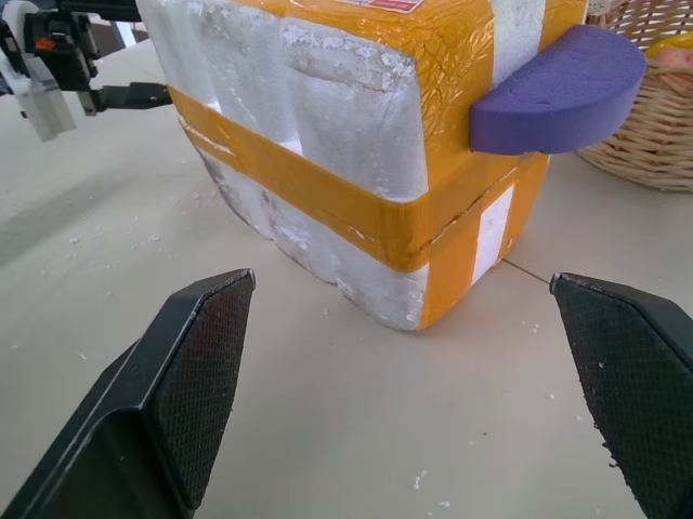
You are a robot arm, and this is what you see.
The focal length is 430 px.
Is the spot at pixel (368, 207) farther from the camera than the spot at pixel (168, 466)? Answer: yes
Please report the distance between the lens and the spot at pixel (315, 257). Answer: 316 mm
i need the depth for the spot at pixel (313, 261) Answer: 323 mm
Work out how far the spot at pixel (395, 208) is from the camera's viewpoint. Answer: 196 mm
Depth to the spot at pixel (419, 154), please. Answer: 168 mm
How far away from the viewer does the spot at pixel (352, 277) sit? Answer: 288 mm
